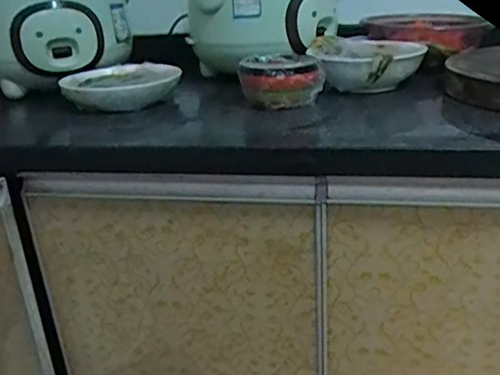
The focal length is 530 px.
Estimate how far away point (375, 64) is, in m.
0.76
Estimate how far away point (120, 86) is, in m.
0.80
